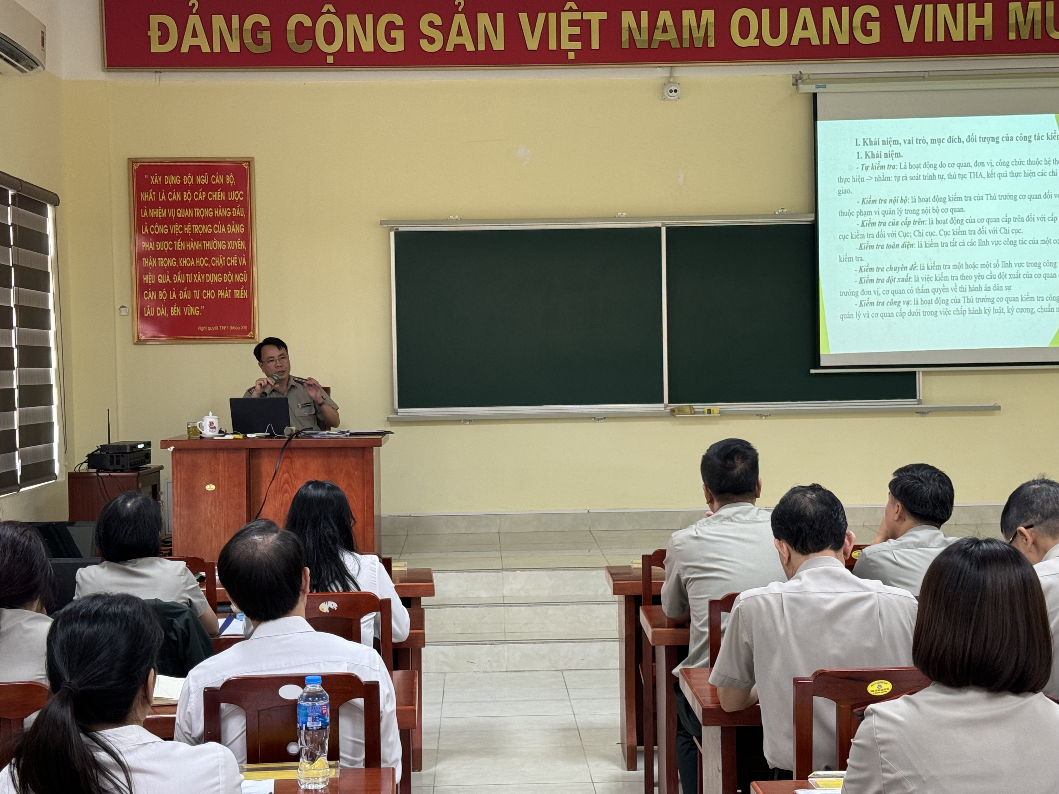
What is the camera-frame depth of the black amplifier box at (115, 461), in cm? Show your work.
Edge pixels: (86, 462), (150, 459)
True span parallel to the image plane ≈ 38.8 cm
Apparent span = √((150 − 86)² + (462 − 459)²) = 64 px
Focal length ≈ 960 px
Distance from the camera = focal length × true span / apparent span = 960 × 38.8 / 64 = 582.0 cm
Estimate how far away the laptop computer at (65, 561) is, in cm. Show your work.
Edge pixels: (52, 521), (52, 613)
True span parallel to the image plane ≈ 33.4 cm
Apparent span = 613 − 521 = 92 px
Distance from the camera = focal length × true span / apparent span = 960 × 33.4 / 92 = 348.5 cm
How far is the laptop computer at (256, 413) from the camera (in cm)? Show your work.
Edge pixels: (230, 415), (289, 415)
True span parallel to the image plane ≈ 31.2 cm
Apparent span = 289 − 230 = 59 px
Distance from the camera = focal length × true span / apparent span = 960 × 31.2 / 59 = 507.7 cm
